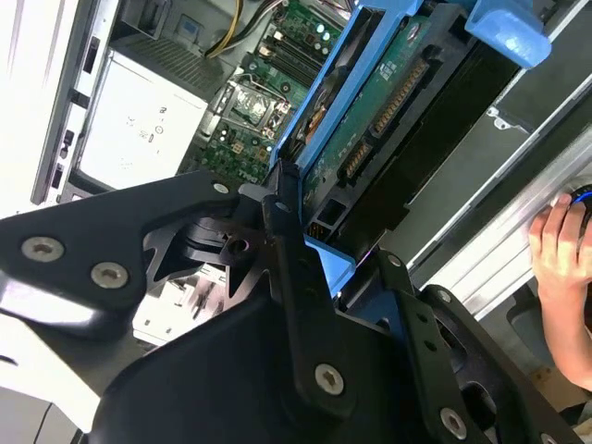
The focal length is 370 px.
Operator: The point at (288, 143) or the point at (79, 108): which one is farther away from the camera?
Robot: the point at (79, 108)
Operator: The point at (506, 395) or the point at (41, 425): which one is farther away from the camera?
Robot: the point at (41, 425)
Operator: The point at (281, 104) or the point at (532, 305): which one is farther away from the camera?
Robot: the point at (532, 305)
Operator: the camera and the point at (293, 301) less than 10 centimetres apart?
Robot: yes
